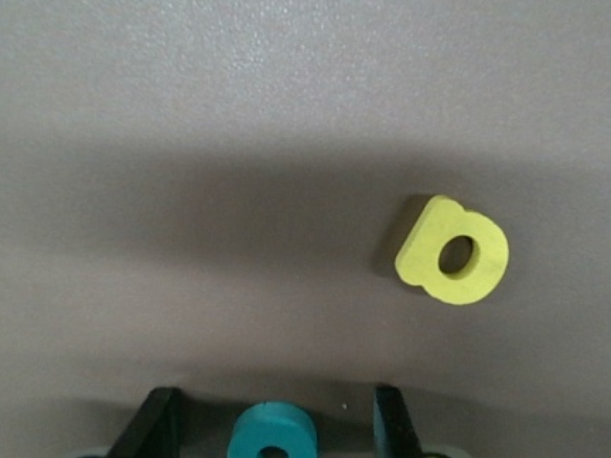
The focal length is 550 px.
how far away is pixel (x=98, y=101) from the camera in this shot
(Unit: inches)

5.4

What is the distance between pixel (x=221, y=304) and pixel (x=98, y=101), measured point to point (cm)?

6.2

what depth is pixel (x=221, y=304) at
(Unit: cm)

14.9

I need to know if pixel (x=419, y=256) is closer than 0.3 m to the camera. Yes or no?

Yes

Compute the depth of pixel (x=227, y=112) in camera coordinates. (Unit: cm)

13.9

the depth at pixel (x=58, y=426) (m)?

0.157

